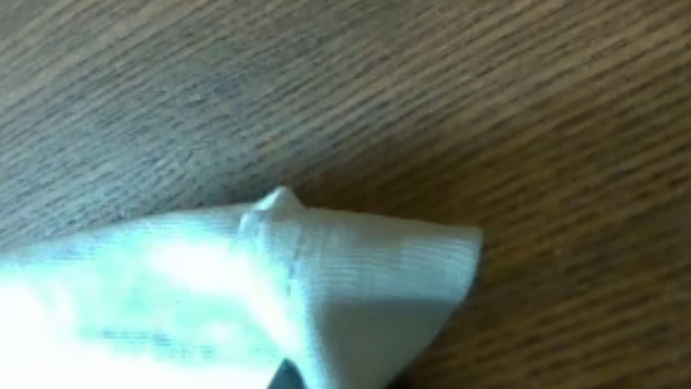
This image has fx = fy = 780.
Which is nearest the camera out of point [592, 387] and point [132, 220]?
Answer:
Point [592, 387]
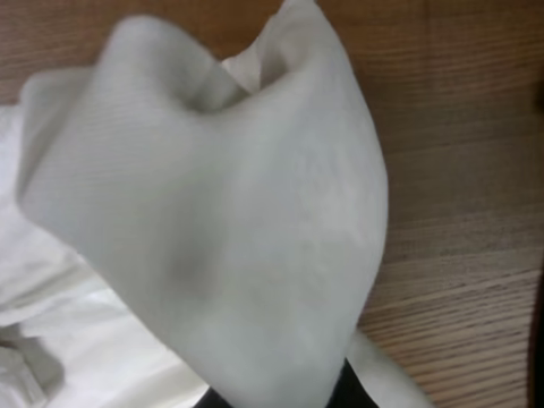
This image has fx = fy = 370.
Which is nearest the camera out of point [529, 366] and point [405, 119]?
Answer:
Point [405, 119]
